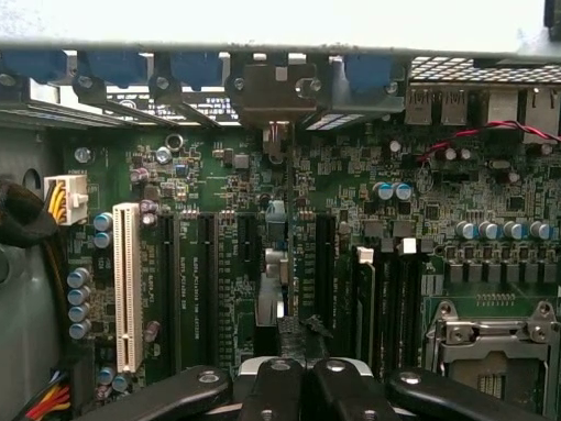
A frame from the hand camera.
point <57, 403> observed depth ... 20.5 centimeters
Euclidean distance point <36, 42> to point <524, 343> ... 26.2 centimeters
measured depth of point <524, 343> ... 23.8 centimeters
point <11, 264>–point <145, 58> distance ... 13.1 centimeters
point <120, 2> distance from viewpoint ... 7.1 centimeters
